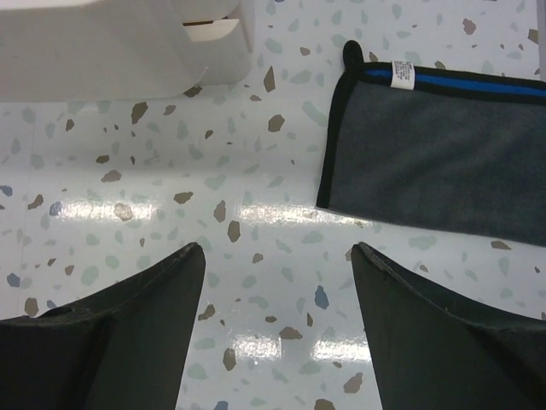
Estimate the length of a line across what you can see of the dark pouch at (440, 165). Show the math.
True size: about 15.2 cm
Edge pixels: (428, 228), (458, 72)
Size in the image = sqrt((458 - 428)^2 + (228 - 72)^2) = 159 px
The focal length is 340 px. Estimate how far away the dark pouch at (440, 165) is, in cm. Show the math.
Distance from the camera = focal length * true size / size in the image = 340 * 15.2 / 159 = 32.5 cm
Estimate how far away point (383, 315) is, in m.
0.107
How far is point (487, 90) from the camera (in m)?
0.314
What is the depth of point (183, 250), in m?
0.134
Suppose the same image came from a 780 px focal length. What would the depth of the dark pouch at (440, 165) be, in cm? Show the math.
Distance from the camera = focal length * true size / size in the image = 780 * 15.2 / 159 = 74.6 cm
